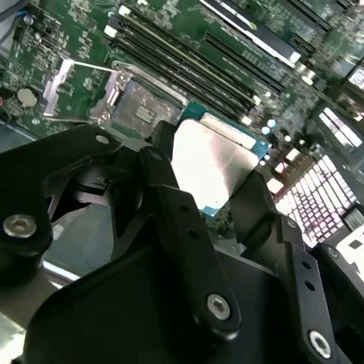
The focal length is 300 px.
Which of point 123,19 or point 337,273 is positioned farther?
point 123,19

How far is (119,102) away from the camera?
30.4 cm

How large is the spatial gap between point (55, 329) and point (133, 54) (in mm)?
268

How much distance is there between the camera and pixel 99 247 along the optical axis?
0.273 meters

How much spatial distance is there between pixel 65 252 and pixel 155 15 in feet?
0.716

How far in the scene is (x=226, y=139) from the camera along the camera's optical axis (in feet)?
0.461

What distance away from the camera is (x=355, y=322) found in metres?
0.088

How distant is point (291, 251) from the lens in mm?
97

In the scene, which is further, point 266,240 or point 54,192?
point 266,240

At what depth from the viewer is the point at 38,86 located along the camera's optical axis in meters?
0.306

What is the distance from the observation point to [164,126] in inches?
5.61

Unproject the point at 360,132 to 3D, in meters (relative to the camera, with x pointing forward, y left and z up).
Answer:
(0.218, -0.132, 0.037)

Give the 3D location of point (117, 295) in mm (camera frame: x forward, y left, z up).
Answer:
(66, 14, -25)

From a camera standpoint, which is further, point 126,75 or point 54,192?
point 126,75

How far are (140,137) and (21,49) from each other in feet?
0.464

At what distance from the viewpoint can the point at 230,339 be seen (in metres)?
0.060

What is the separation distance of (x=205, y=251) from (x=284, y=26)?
0.250 metres
